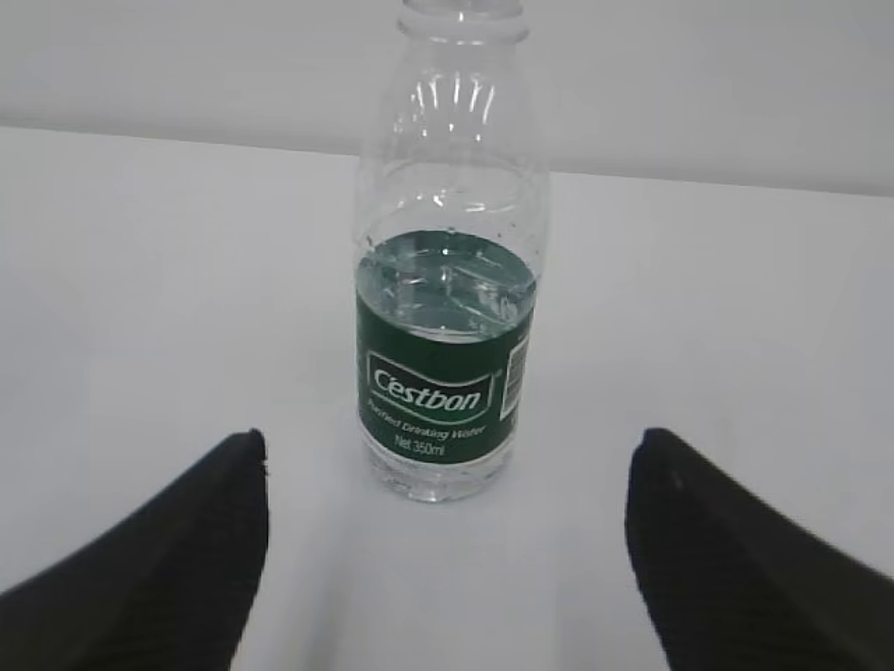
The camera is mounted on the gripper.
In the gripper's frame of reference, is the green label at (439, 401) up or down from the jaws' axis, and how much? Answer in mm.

39 mm down

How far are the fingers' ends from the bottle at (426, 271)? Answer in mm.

Around 79 mm

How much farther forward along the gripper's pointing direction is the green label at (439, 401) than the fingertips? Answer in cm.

Around 8.0 cm

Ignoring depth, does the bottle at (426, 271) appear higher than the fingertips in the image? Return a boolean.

True

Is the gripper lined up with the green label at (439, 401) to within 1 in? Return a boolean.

False

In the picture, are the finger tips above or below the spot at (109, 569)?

Above

